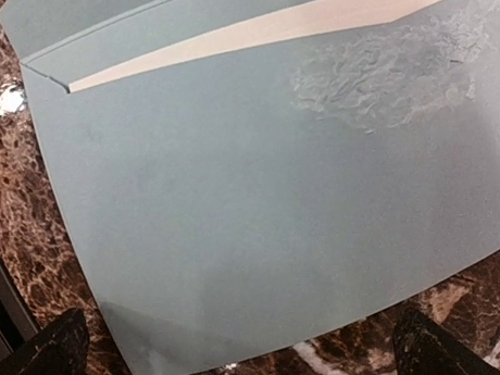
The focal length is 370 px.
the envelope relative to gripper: 19 millimeters right, 56 millimeters up, 35 millimeters forward
